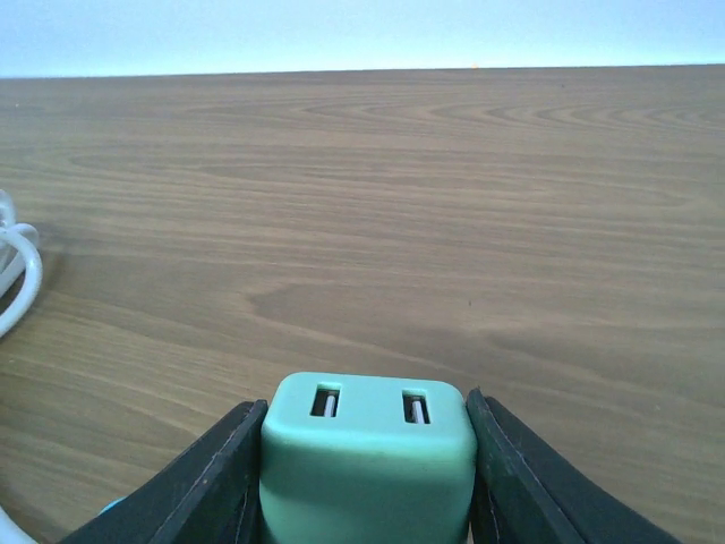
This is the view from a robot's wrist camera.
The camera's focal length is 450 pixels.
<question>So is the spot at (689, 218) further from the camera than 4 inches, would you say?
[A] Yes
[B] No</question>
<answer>A</answer>
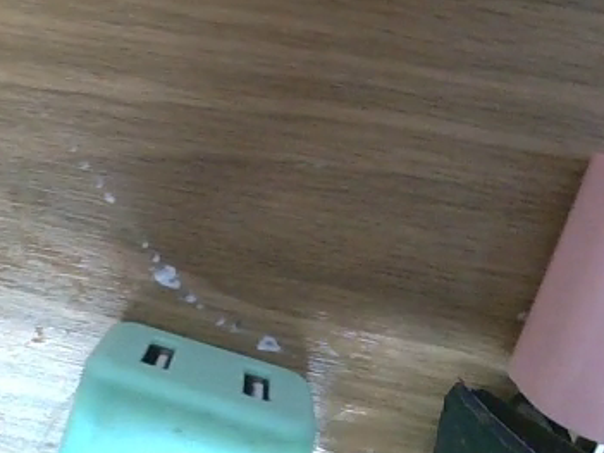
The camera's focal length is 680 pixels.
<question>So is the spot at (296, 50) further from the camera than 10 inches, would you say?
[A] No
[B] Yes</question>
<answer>A</answer>
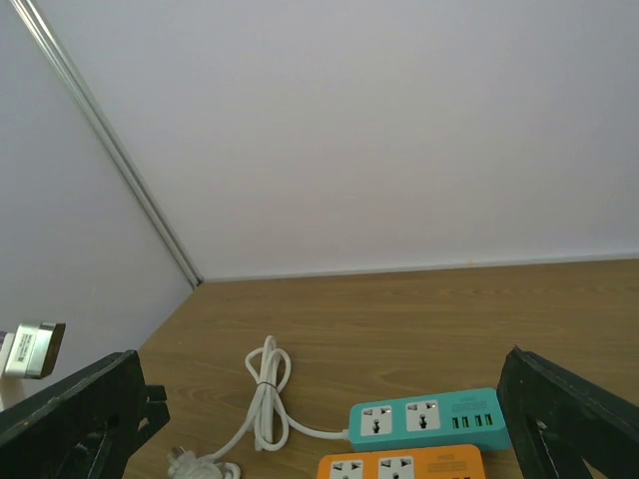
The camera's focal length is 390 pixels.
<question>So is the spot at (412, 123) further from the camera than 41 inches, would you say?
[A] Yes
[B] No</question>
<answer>B</answer>
